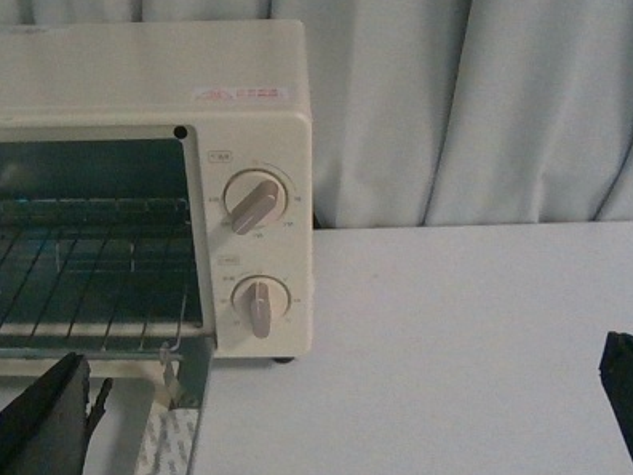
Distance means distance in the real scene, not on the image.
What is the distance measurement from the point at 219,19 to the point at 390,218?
24.2 centimetres

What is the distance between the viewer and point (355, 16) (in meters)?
0.481

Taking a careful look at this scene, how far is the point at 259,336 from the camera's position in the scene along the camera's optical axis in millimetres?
391

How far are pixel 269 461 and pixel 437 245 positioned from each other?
27.6cm

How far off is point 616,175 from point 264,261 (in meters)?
0.382

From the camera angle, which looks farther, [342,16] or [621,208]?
[621,208]

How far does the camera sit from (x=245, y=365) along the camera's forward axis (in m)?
0.455

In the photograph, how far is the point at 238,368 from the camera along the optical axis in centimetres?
45.3

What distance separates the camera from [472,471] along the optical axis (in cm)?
39.2

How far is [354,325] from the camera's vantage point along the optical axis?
1.632 ft

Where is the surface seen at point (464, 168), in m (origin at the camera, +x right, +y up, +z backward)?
(0.130, 0.061, -0.574)

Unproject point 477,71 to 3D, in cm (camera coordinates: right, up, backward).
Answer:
(12.7, 13.2, -51.0)

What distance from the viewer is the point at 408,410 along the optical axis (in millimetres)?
430

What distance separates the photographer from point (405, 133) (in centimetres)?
55.6

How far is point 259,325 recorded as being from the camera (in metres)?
0.387

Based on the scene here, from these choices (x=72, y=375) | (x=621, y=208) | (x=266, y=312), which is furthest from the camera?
(x=621, y=208)

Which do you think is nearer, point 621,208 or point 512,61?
point 512,61

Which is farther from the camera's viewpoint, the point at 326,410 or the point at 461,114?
the point at 461,114

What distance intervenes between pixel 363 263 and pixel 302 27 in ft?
0.690

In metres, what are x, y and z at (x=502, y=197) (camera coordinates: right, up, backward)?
(0.171, 0.038, -0.602)

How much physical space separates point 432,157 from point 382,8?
0.479 feet

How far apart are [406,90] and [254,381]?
10.49 inches

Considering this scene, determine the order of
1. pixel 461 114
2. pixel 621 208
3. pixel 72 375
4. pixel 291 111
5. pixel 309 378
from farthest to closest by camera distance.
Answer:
1. pixel 621 208
2. pixel 461 114
3. pixel 309 378
4. pixel 291 111
5. pixel 72 375
